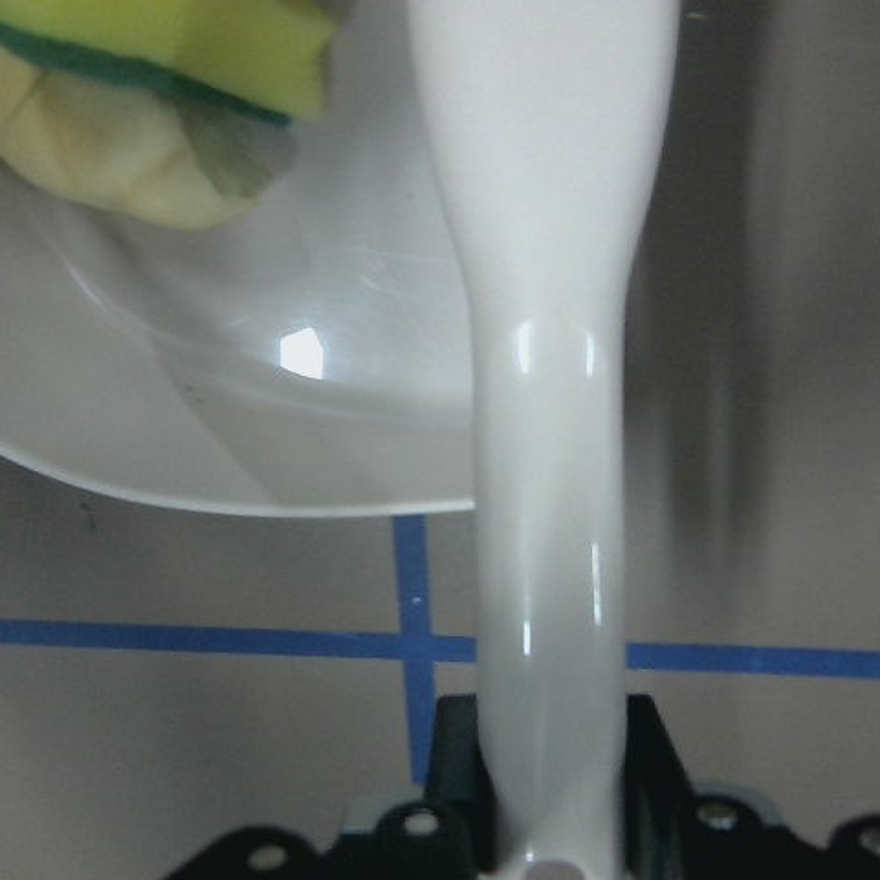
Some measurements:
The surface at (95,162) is 43 mm above the tabletop.
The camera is 220 mm above the tabletop.
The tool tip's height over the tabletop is 93 mm.
